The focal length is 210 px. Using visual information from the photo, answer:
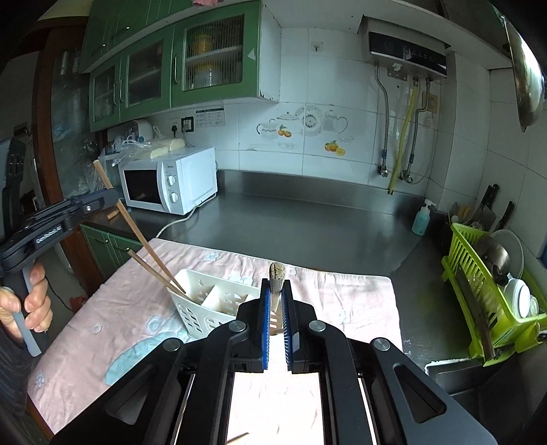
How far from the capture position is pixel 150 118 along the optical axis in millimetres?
977

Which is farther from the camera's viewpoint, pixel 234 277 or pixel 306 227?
pixel 306 227

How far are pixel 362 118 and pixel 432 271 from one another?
0.705m

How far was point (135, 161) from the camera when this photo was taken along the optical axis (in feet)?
2.594

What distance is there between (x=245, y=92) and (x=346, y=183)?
62.2cm

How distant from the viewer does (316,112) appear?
83.8 cm

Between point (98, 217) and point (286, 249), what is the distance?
103.6 cm

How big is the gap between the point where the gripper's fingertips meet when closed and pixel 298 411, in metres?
0.291

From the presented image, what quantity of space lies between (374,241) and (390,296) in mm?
304

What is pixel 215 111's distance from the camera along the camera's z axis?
0.933 meters

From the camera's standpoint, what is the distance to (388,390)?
43 mm

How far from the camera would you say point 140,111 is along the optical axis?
0.690m

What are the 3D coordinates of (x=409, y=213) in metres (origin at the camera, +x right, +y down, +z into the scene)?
(0.700, -0.100, 0.915)

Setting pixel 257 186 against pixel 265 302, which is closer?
pixel 265 302

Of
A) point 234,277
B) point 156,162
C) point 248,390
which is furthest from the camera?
point 156,162

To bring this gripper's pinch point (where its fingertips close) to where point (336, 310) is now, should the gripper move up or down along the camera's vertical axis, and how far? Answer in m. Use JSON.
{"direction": "down", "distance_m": 0.142}

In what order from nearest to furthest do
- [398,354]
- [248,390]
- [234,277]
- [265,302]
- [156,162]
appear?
[398,354] < [265,302] < [248,390] < [234,277] < [156,162]

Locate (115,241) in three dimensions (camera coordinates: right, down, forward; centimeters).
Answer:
(-77.4, 4.0, 82.4)

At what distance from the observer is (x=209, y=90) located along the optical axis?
60.0cm

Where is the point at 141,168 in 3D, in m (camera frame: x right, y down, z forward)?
(-0.598, -0.294, 0.790)

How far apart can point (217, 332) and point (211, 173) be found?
101.9 centimetres

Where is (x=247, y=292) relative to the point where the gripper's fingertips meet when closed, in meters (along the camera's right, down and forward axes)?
(-0.041, 0.060, 0.202)

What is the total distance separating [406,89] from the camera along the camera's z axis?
644mm

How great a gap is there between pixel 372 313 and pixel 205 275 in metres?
0.381

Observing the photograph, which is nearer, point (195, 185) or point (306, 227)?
point (306, 227)

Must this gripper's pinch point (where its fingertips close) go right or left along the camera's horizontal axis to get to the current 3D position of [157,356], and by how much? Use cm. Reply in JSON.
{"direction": "left", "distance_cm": 4.2}

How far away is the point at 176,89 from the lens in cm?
61.6
